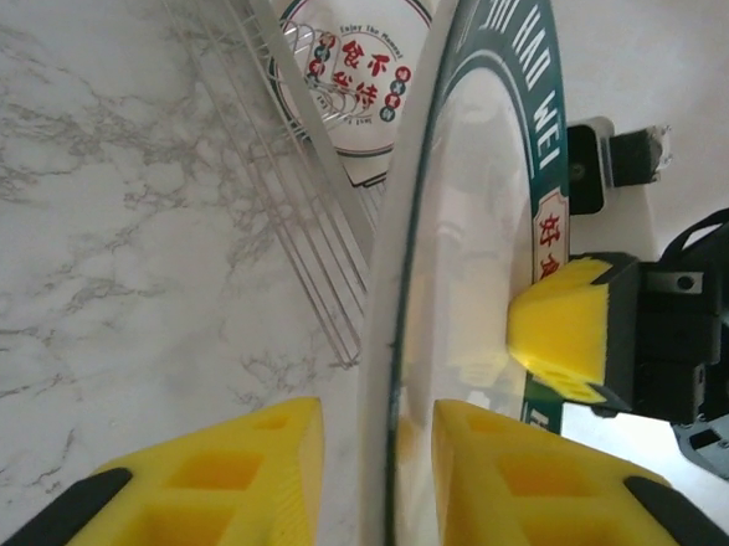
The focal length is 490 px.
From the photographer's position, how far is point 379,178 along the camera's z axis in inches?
21.42

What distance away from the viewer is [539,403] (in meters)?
0.187

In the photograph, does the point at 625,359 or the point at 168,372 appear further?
the point at 168,372

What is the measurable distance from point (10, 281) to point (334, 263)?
0.310 m

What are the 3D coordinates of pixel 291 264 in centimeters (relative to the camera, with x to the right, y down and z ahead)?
(-6.7, -0.7, 44.7)

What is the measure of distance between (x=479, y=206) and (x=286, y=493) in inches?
3.80

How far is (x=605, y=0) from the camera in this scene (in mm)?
594

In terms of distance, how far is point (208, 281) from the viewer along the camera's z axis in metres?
0.352

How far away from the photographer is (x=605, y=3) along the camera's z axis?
59.5cm

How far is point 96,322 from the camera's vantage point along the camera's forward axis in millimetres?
270

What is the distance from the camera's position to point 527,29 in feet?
0.396

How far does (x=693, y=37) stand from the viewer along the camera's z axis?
572 mm

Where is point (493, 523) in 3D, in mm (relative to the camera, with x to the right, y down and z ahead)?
(15, 29, 56)

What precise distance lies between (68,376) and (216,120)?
0.253 meters

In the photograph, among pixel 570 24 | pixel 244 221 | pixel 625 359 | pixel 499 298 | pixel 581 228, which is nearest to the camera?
pixel 499 298

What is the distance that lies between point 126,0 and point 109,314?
0.253 metres

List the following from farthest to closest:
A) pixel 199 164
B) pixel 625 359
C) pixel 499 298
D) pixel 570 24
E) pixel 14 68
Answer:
pixel 570 24
pixel 199 164
pixel 14 68
pixel 625 359
pixel 499 298

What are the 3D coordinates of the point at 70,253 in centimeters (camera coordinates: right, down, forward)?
(-16.3, -1.1, 27.0)

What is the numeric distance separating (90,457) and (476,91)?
0.818 feet

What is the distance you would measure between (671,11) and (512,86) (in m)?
0.611

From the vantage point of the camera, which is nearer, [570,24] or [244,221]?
[244,221]

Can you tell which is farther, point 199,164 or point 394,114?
point 394,114

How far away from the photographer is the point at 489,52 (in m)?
0.110
